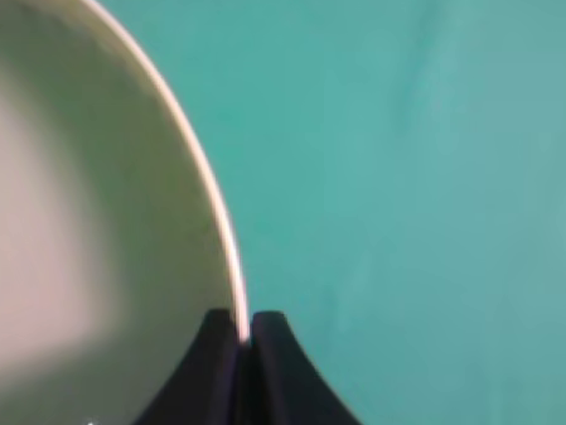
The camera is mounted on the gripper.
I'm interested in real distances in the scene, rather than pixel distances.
est. distance pixel column 222, row 183 to pixel column 192, row 49	6.1 cm
dist pixel column 409, row 346 to pixel column 246, row 149	11.5 cm
pixel column 298, row 139 depth estimate	27.7 cm
camera-to-pixel column 506, row 167 distance	29.4 cm
pixel column 246, row 149 depth value	27.3 cm
